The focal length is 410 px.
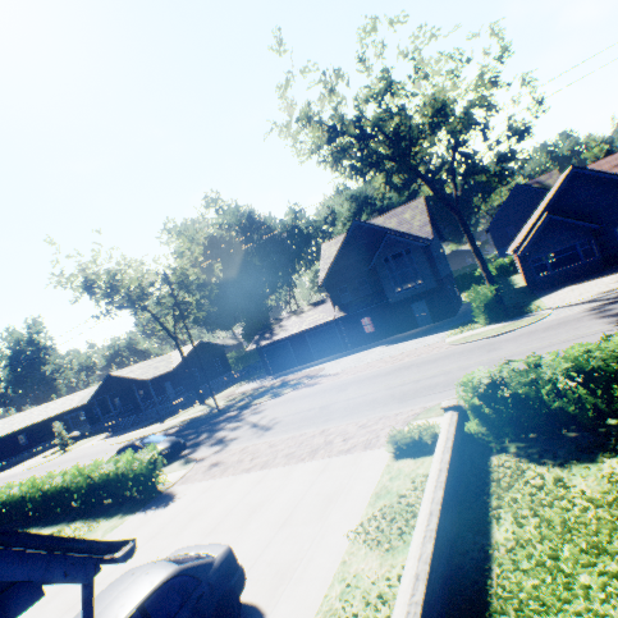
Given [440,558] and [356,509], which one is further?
[356,509]

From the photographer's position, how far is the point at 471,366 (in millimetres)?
18467

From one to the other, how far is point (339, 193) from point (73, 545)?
7478cm

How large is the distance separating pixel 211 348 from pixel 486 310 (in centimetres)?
3922

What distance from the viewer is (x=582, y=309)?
2154cm

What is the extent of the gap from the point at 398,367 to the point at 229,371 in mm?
38371

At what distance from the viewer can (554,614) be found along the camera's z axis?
17.4ft

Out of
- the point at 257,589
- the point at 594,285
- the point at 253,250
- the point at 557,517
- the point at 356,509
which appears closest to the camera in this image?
the point at 557,517

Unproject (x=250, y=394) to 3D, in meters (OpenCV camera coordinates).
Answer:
(-5.28, 7.62, 35.48)

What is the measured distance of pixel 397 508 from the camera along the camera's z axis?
29.3 feet

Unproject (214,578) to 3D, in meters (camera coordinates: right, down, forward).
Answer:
(-1.68, 4.76, 6.88)

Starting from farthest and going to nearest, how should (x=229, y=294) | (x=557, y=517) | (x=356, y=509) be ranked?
(x=229, y=294) → (x=356, y=509) → (x=557, y=517)

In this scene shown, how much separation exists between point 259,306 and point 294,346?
31.4 m

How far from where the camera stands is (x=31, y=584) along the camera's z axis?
3.40 m

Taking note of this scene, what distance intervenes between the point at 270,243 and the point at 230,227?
7969 millimetres

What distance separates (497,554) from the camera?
22.0 ft

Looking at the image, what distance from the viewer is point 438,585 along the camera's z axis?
235 inches

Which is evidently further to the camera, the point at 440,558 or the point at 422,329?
the point at 422,329

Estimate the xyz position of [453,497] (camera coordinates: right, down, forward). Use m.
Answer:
(2.88, 3.80, 8.29)

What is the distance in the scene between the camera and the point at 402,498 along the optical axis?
9.45 metres

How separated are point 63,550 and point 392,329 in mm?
36561

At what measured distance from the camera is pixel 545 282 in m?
32.4

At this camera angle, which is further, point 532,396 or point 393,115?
point 393,115
